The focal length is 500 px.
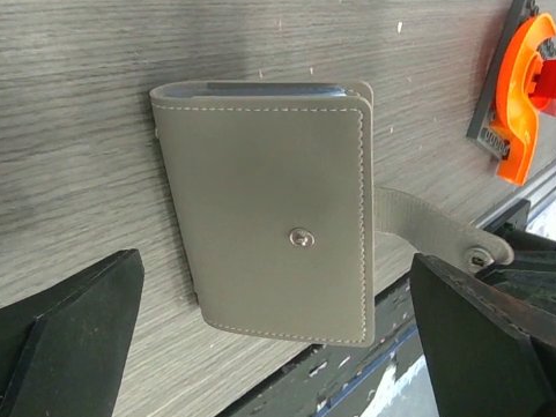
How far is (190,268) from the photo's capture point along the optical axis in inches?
8.22

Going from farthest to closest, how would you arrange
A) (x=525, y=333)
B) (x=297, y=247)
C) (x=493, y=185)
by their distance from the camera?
(x=493, y=185) → (x=297, y=247) → (x=525, y=333)

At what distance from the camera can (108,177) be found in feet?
0.568

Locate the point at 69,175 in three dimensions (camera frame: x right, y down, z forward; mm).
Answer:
(-68, -11, 162)

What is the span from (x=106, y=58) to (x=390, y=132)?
0.198m

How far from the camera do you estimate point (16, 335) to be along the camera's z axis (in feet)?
0.272

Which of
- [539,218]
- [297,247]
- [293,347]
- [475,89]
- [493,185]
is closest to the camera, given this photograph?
[297,247]

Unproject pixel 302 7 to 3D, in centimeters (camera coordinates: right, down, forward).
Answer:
(1.1, -8.9, 21.8)

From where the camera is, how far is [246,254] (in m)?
0.191

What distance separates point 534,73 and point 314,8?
10.29 inches

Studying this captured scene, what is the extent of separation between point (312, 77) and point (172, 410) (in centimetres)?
17.2

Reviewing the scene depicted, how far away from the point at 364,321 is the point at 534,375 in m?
0.117

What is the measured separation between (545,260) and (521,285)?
0.015m

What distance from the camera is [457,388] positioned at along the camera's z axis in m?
0.111

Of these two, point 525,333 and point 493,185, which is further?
point 493,185

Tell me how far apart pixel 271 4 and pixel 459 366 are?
159 mm

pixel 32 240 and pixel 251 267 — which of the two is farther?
pixel 251 267

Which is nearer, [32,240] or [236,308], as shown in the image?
[32,240]

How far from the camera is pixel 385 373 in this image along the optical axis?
1.413 feet

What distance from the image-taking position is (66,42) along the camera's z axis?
148 mm

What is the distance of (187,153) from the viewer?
0.569 ft

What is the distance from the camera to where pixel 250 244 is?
0.188 metres

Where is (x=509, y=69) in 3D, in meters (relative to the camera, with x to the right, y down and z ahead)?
(0.176, -0.106, 0.373)
